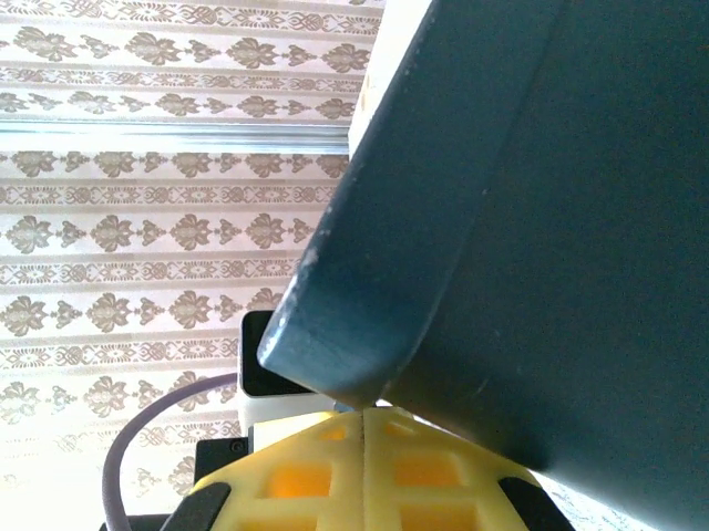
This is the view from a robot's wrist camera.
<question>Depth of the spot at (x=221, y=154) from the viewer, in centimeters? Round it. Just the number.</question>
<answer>83</answer>
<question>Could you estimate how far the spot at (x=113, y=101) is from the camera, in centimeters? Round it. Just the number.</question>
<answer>71</answer>
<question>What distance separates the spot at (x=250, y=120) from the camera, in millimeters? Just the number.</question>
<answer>804</answer>
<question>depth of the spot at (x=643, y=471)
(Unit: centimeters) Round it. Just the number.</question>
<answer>7</answer>
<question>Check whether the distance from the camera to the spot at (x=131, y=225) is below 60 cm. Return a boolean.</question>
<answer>False</answer>
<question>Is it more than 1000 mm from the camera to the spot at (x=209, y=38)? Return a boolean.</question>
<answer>False</answer>
